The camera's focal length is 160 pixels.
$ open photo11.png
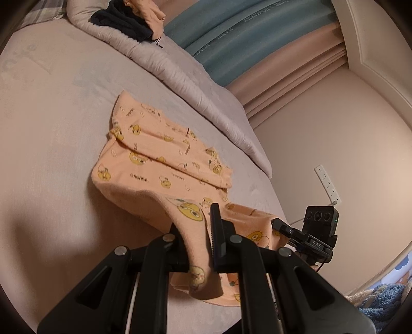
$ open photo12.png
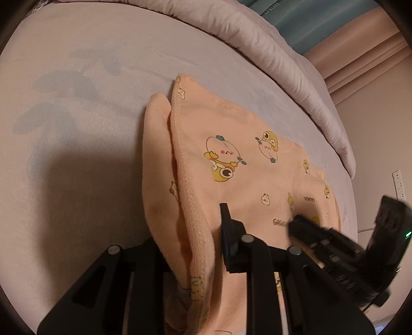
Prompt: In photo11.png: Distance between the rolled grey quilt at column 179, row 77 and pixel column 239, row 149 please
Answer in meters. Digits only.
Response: 0.490

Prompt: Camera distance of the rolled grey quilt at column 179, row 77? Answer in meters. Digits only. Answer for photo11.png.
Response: 0.511

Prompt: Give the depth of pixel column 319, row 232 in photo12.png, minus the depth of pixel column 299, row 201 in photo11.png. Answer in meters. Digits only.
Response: -1.069

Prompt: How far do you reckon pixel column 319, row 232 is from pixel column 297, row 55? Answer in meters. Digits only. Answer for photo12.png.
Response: 0.960

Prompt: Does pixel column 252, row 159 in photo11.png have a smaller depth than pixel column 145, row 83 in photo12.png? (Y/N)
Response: N

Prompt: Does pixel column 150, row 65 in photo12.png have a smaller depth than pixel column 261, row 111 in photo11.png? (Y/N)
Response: Y

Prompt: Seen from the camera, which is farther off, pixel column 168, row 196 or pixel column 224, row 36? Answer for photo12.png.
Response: pixel column 224, row 36

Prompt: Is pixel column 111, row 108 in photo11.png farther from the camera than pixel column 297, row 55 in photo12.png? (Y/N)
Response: N

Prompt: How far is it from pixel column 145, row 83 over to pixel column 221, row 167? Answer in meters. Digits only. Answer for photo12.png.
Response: 0.099

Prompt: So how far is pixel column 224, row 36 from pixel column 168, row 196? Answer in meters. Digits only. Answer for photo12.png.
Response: 0.323

